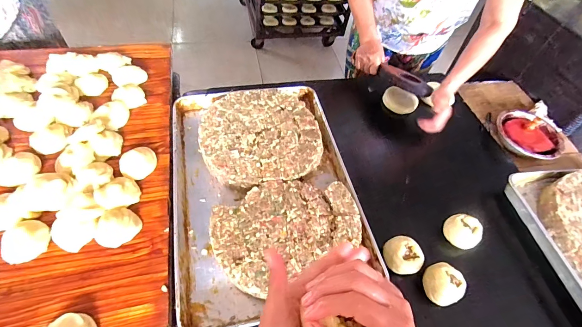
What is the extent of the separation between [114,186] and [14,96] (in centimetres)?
41.2

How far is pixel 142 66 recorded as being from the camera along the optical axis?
2.986 ft

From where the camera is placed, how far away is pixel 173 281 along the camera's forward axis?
22.76 inches

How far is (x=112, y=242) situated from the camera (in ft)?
1.972

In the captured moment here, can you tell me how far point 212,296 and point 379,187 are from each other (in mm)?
475

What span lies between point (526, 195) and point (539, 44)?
2.005ft

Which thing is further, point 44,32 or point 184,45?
point 184,45

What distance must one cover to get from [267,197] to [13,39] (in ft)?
3.561

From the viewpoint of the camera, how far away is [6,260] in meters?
0.566

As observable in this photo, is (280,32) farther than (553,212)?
Yes

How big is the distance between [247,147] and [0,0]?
930 mm

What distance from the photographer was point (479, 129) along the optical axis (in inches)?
38.12

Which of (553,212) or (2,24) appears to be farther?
(2,24)

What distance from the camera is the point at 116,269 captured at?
0.574 metres

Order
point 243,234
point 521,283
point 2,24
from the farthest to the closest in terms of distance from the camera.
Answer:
1. point 2,24
2. point 521,283
3. point 243,234

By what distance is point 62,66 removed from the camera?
85.9 centimetres

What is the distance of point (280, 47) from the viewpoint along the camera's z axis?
231.4 cm

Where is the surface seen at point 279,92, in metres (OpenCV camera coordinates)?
(-0.034, -0.205, 0.875)

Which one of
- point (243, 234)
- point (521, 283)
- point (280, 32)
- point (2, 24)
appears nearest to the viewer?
point (243, 234)

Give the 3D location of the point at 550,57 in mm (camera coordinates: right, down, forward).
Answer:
(863, -355, 1014)

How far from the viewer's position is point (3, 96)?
30.19 inches

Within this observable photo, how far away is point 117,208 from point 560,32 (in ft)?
4.465

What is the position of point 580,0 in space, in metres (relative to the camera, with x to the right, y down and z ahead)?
(1.093, -0.617, 1.150)
